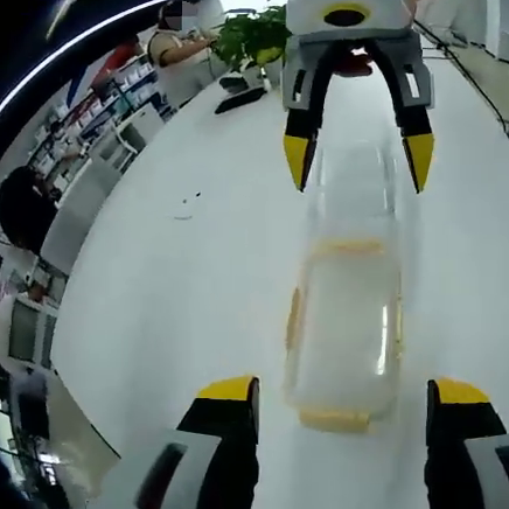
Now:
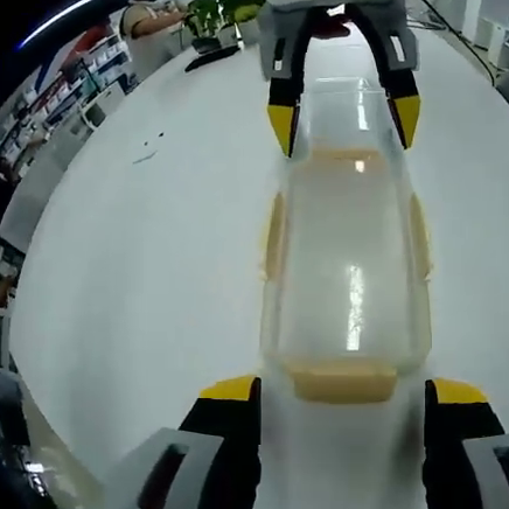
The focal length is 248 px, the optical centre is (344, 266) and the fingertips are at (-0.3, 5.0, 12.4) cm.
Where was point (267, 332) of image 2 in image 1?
[285, 388]
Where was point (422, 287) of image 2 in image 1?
[395, 360]
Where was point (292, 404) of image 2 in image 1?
[298, 431]
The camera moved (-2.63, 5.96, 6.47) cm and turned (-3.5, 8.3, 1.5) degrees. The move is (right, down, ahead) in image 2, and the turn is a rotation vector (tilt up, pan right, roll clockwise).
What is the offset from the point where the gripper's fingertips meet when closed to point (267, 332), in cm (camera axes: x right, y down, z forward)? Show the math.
Same point in image 1: (285, 388)
Lens distortion: too large to triangulate
Estimated depth ≈ 16.2 cm
Right of the camera ≈ -5.3 cm
Down from the camera ≈ 4.5 cm
From the fingertips = (right, down, depth) - fingertips = (-5.3, 4.5, 16.2) - (-0.3, 5.0, 12.4) = (-5.0, -0.5, 3.8) cm
Between the fingers? no
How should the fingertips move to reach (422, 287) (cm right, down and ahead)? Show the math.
Same point in image 1: (395, 360)
Lens distortion: too large to triangulate
Estimated depth ≈ 17.2 cm
Right of the camera ≈ 5.6 cm
Down from the camera ≈ 1.5 cm
From the fingertips = (right, down, depth) - fingertips = (5.6, 1.5, 17.2) - (-0.3, 5.0, 12.4) = (5.9, -3.5, 4.8) cm
Between the fingers? no
